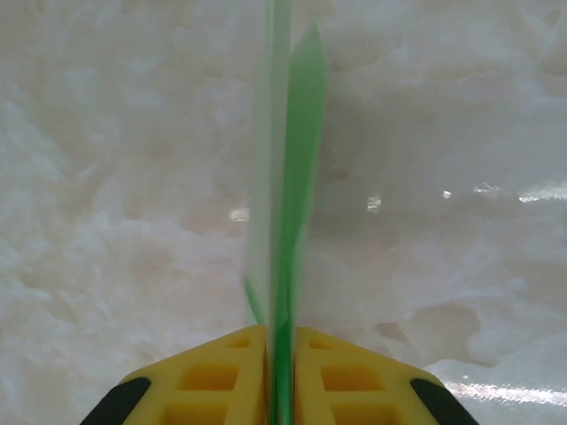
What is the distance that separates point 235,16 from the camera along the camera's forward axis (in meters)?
0.155

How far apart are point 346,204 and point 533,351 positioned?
0.294 feet

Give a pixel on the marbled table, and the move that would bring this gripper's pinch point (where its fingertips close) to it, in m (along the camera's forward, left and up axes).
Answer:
(125, 177), offset (0.092, 0.082, 0.055)

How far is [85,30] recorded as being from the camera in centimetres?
18.3

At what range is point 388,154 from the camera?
5.53 inches

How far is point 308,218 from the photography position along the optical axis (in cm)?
15.4

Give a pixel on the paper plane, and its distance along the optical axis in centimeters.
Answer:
(297,159), 15.4 centimeters

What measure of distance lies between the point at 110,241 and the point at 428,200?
165mm

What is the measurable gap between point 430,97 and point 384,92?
17 millimetres

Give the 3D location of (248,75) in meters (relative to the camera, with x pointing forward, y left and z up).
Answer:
(0.156, 0.013, 0.063)

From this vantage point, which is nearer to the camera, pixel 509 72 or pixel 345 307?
pixel 509 72

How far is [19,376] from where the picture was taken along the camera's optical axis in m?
0.234

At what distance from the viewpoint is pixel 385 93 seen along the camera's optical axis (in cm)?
13.8

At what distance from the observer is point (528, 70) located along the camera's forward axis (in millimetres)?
122

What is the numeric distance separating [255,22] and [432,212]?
0.363 ft

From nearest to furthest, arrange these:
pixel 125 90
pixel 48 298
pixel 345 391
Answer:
pixel 345 391
pixel 125 90
pixel 48 298

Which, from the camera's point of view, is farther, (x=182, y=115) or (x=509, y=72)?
(x=182, y=115)

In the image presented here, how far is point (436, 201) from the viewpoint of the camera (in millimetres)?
137

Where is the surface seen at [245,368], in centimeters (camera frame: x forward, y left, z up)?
(6.8, 0.6, -3.0)
